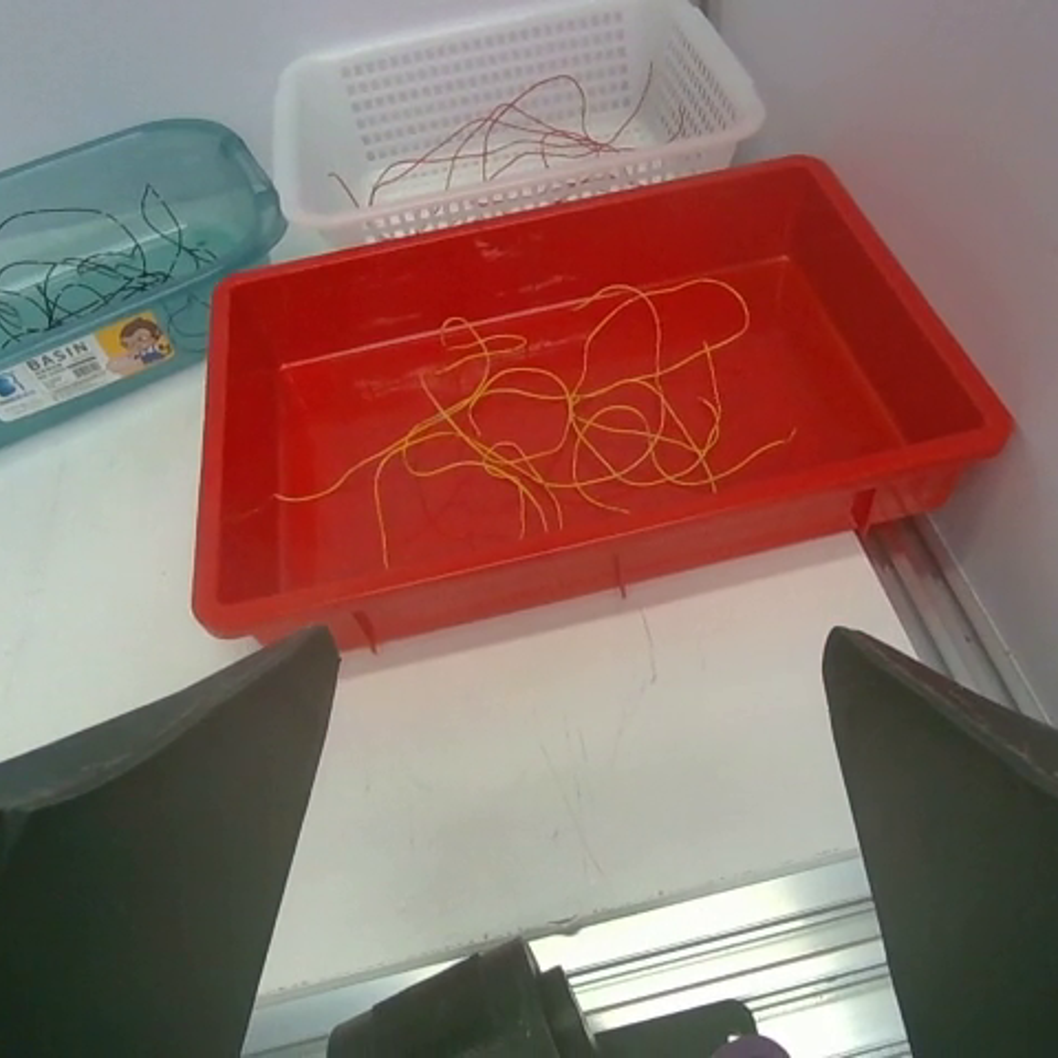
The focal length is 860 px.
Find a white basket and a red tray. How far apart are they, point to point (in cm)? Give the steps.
White basket: at (671, 104), depth ≈ 75.5 cm
Red tray: at (327, 351), depth ≈ 64.0 cm
Difference in the image plane ≈ 36.4 cm
Depth difference = 75.5 - 64.0 = 11.5 cm
Straight-line distance = √(difference in the image plane² + depth difference²) = √(36.4² + 11.5²) = 38.2 cm
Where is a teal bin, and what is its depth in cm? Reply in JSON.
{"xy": [38, 292], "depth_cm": 73.4}
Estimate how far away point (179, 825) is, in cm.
9.0
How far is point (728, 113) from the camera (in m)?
0.643
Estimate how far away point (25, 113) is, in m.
0.722
